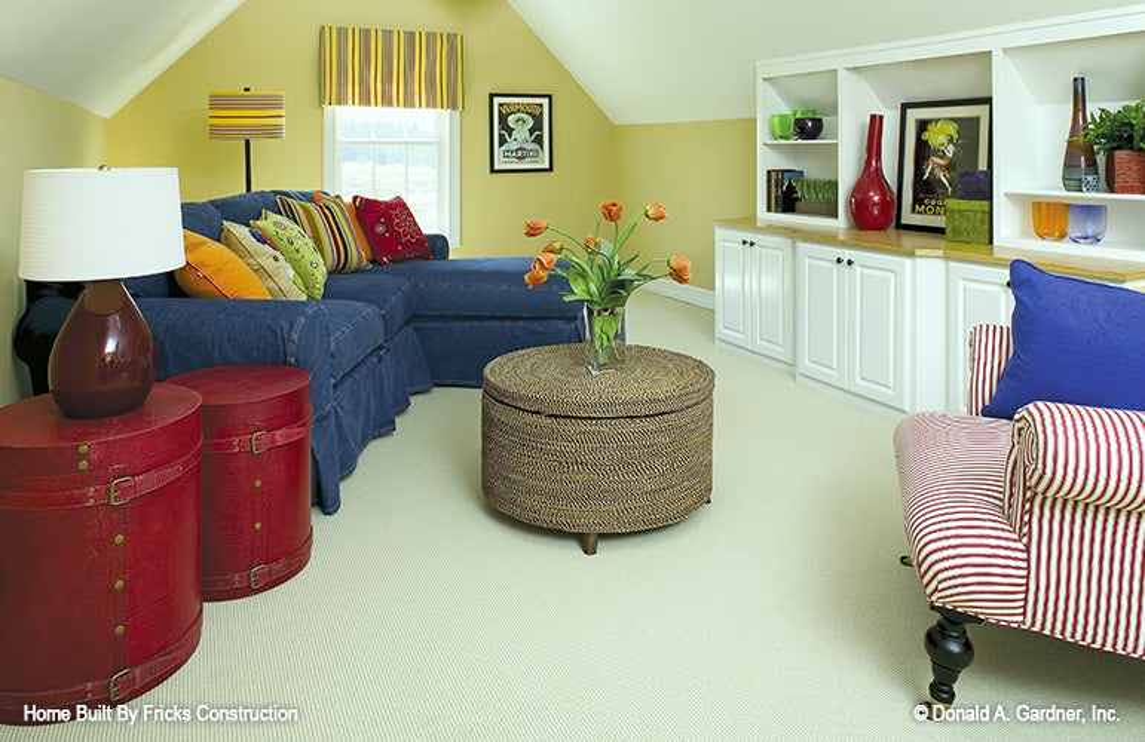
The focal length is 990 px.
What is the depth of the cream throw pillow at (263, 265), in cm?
353.7
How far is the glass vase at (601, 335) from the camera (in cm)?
298.0
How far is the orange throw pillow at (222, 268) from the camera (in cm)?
320.5
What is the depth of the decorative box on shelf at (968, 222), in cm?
414.5
